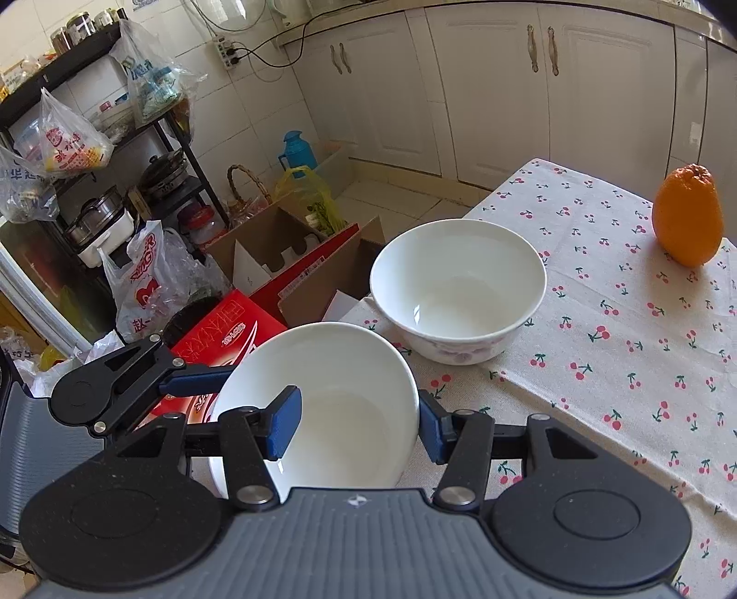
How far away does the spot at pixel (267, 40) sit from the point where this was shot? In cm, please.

Its depth is about 115.2 centimeters.

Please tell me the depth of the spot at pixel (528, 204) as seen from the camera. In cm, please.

31.3 centimeters from the camera.

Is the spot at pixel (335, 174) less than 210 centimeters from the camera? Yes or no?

yes

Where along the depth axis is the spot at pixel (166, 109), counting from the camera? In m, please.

0.804 meters or so.

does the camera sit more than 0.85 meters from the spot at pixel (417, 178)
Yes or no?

yes

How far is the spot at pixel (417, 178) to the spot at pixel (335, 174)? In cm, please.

About 40.3 centimeters apart.

